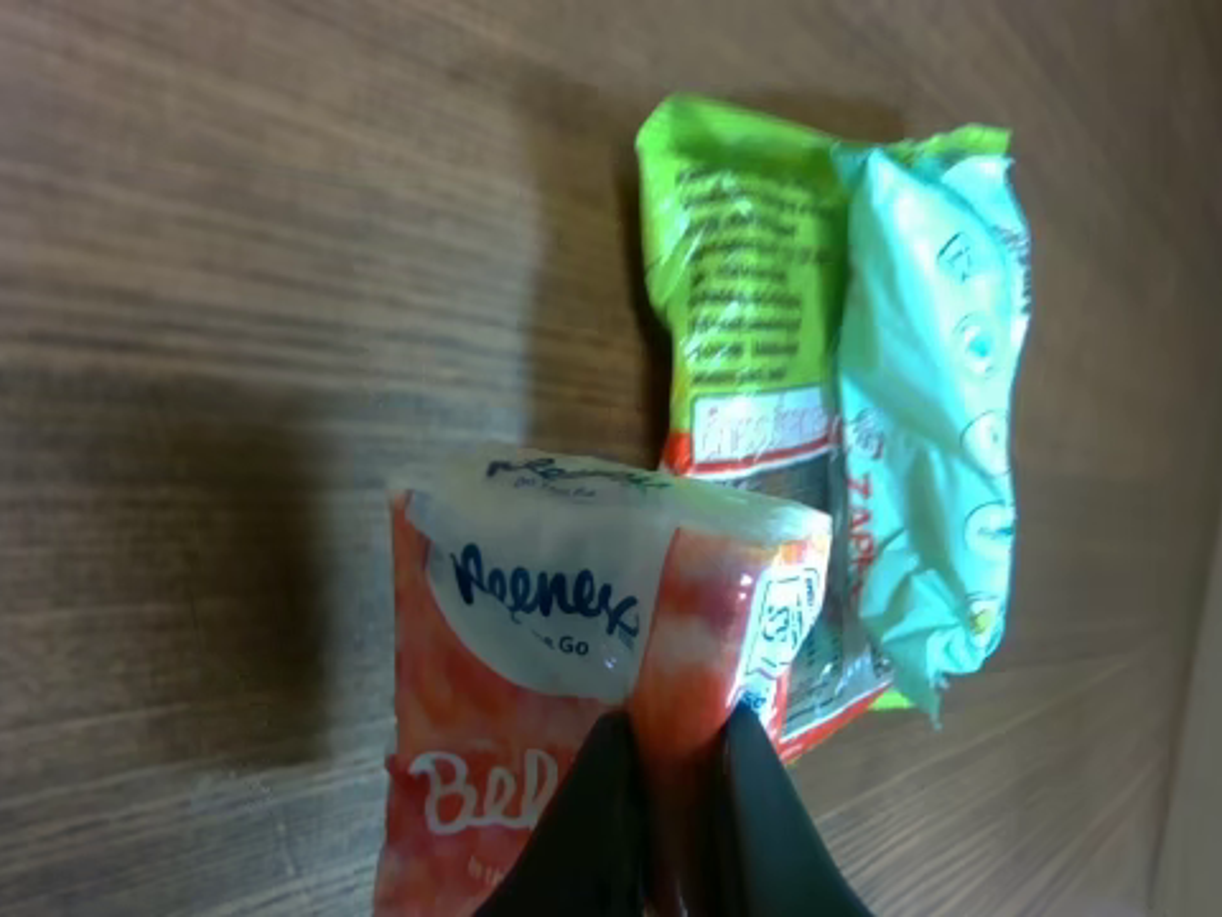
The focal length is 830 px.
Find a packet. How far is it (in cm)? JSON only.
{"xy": [609, 587], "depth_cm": 9.0}
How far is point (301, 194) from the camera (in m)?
0.12
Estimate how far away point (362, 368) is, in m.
0.13
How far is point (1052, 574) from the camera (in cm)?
39.8
